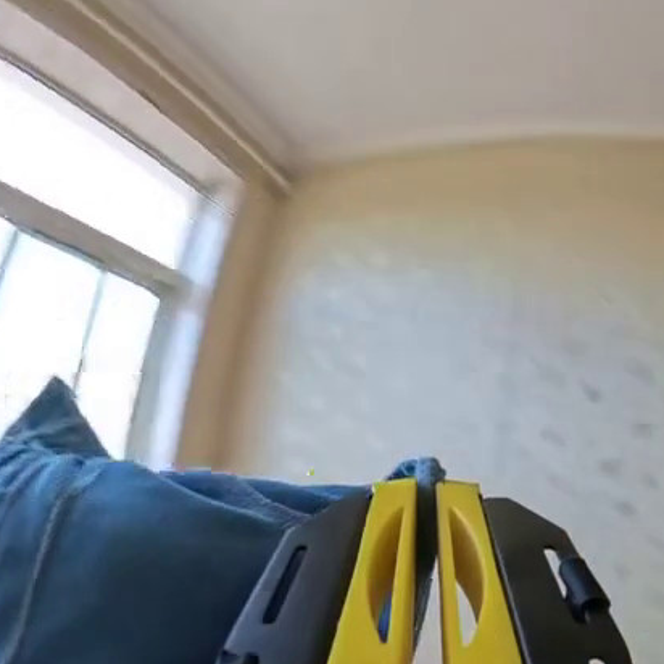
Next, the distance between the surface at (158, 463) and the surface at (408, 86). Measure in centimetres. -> about 222.1 cm
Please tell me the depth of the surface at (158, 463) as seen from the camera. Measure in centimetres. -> about 223.6 cm
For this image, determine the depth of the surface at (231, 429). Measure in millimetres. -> about 2438 mm
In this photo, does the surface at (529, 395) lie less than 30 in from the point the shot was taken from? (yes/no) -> no
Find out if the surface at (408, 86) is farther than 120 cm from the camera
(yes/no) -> yes
